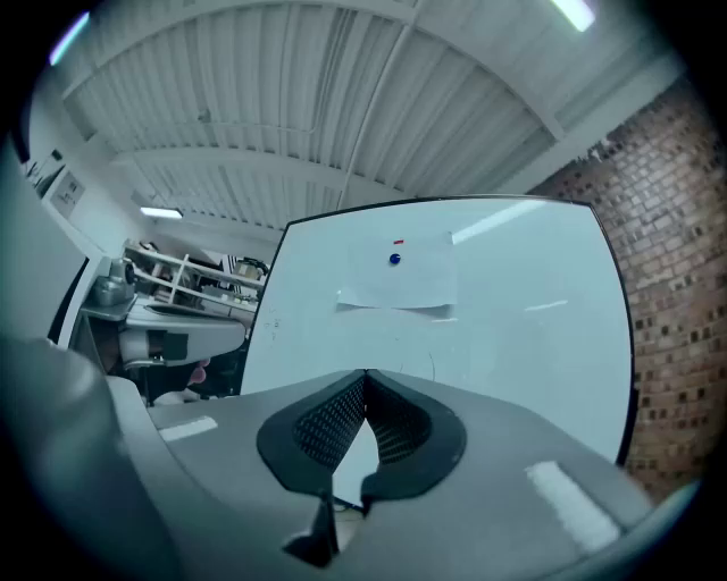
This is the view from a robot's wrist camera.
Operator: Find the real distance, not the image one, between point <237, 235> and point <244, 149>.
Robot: 1990 millimetres.
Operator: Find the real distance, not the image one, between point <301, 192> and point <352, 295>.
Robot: 2071 millimetres.
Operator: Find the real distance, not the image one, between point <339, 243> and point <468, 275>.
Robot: 383 millimetres.
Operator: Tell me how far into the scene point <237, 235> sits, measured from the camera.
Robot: 2865 millimetres.
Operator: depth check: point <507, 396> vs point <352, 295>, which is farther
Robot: Point <352, 295>.
